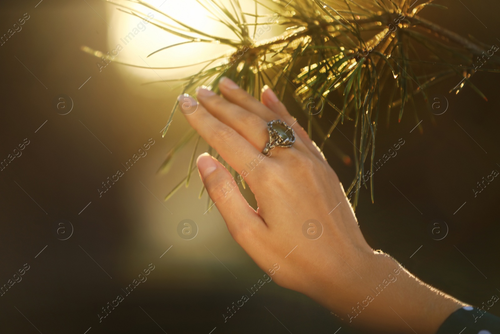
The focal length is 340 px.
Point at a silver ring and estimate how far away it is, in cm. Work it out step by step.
Position in the image: (278, 136)
Opposite edges: (264, 155), (287, 125)
Size in the image = √((287 − 264)² + (155 − 125)²) = 38 px
Physical size ≈ 2.2 cm
Distance from the camera = focal length × physical size ÷ size in the image = 340 × 2.2 ÷ 38 = 19.7 cm
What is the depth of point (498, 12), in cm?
26.7
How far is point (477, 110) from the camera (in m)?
0.30
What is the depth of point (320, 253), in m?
0.17
